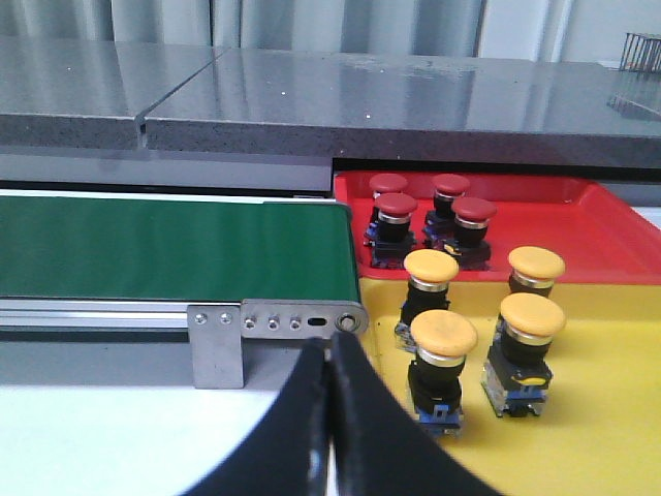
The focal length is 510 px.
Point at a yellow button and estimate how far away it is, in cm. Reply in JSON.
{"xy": [444, 333], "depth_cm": 29.0}
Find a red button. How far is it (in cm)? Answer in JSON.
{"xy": [394, 204], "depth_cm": 44.5}
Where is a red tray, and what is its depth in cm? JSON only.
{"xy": [568, 216], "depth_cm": 61.2}
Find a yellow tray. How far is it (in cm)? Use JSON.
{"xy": [593, 443], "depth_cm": 31.5}
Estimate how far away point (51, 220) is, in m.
0.405
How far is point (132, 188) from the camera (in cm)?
64.0
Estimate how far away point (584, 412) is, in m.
0.338
